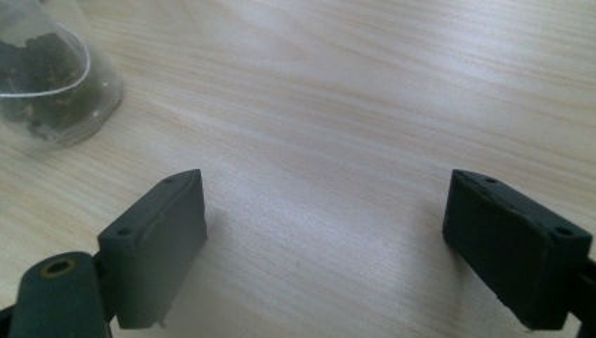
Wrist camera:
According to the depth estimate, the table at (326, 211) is 0.111 m from the camera.
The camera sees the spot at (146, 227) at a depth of 0.063 m.
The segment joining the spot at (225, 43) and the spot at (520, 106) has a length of 0.140 m.
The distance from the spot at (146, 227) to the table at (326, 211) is 0.064 m.
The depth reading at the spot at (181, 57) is 0.149 m.
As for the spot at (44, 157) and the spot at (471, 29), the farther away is the spot at (471, 29).
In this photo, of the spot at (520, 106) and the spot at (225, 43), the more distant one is the spot at (225, 43).
